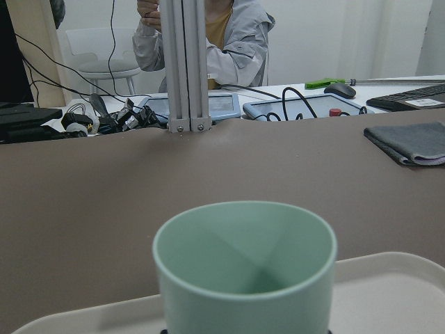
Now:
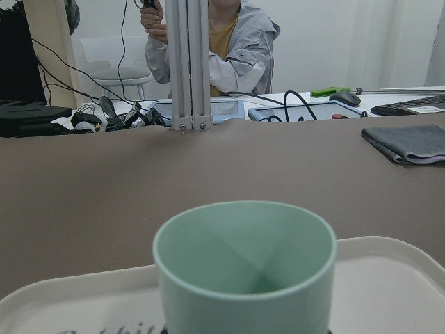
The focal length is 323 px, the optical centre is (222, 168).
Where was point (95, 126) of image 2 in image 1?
[87, 127]
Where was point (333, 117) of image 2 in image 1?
[331, 112]
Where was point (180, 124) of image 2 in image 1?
[177, 126]
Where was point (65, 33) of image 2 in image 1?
[50, 27]
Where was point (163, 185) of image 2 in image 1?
[165, 196]
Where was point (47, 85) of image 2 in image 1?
[34, 82]
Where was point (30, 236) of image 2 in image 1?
[27, 259]
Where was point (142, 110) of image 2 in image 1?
[134, 107]
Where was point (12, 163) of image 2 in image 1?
[2, 174]
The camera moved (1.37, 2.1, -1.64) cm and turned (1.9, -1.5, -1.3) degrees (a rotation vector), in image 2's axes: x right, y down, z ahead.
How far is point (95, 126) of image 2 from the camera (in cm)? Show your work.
In image 1: (87, 127)
Lens distortion: small
With the camera's turn undone = (87, 127) rotated by (-1.9, 1.5, 1.3) degrees = (98, 135)
Parallax in y = 135 - 126 = 9 px, too small to triangulate
Depth ≈ 69.8 cm
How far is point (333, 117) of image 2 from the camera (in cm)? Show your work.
In image 1: (331, 112)
Lens distortion: small
With the camera's turn undone = (331, 112) rotated by (-1.9, 1.5, 1.3) degrees = (341, 125)
Parallax in x = 341 - 333 = 8 px, too small to triangulate
Depth ≈ 78.8 cm
